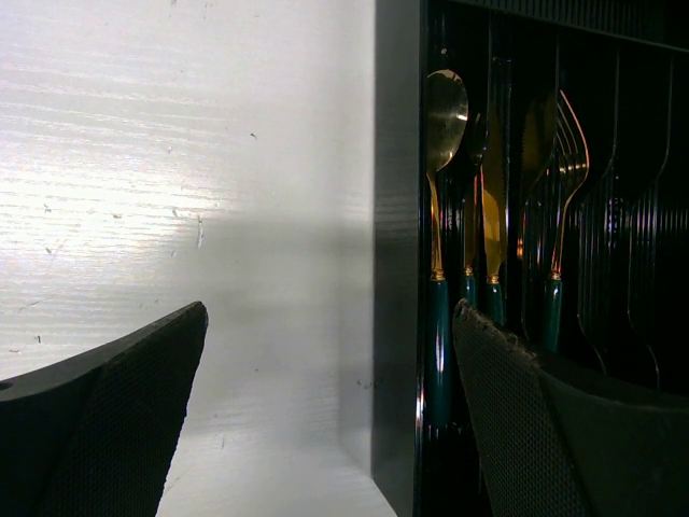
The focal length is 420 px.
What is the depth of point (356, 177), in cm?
22.4
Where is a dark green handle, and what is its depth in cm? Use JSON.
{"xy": [438, 347], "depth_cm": 22.0}
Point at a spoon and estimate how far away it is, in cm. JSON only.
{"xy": [448, 102], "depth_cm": 20.2}
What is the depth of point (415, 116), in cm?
18.1
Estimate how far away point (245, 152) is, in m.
0.205
